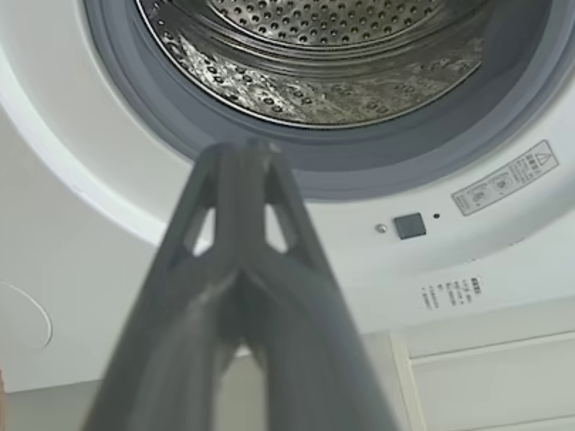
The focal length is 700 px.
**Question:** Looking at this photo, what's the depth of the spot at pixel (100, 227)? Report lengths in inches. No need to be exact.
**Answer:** 23 in

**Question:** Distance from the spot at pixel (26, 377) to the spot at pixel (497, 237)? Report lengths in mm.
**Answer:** 480 mm

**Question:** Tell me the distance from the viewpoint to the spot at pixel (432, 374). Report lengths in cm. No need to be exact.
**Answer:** 204 cm

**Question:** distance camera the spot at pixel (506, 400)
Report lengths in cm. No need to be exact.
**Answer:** 196 cm

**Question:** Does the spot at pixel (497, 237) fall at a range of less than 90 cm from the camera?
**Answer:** Yes

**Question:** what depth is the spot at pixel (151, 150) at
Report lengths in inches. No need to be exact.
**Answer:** 22 in

